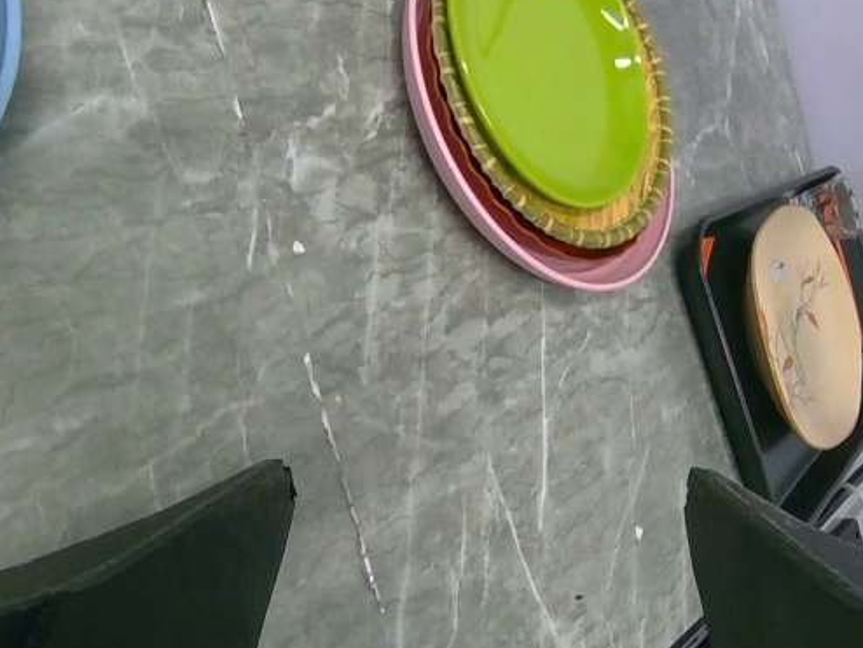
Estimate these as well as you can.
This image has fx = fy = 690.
Measured against the claw, the pink plate at pixel (612, 273) lies right.
For the fingertips to be even with the pink plate at pixel (612, 273), the arm must advance 8.3 inches.
The forward distance from the fingertips along the gripper's pointing direction to the green plate at pixel (545, 46) is 11.0 inches.
The left/right gap between the gripper fingers and the green plate at pixel (545, 46) measures 0.7 inches to the right.
